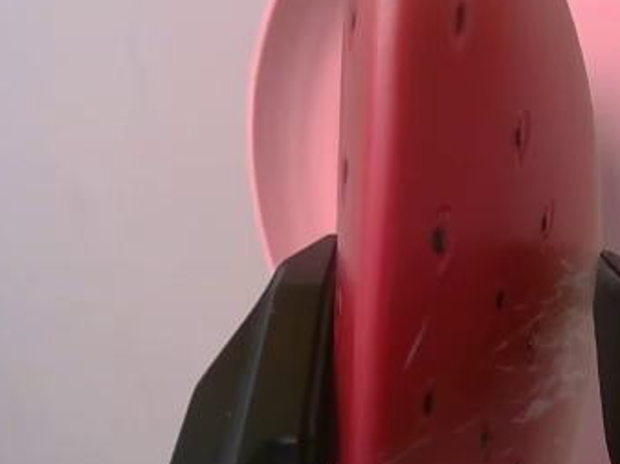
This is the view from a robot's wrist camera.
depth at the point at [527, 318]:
10 cm.
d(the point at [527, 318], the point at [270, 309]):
4 cm.
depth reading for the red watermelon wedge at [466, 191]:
8 cm.
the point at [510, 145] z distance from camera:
9 cm.
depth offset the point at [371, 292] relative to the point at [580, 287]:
-3 cm.
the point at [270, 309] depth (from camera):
10 cm.
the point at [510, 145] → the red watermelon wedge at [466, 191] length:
1 cm.
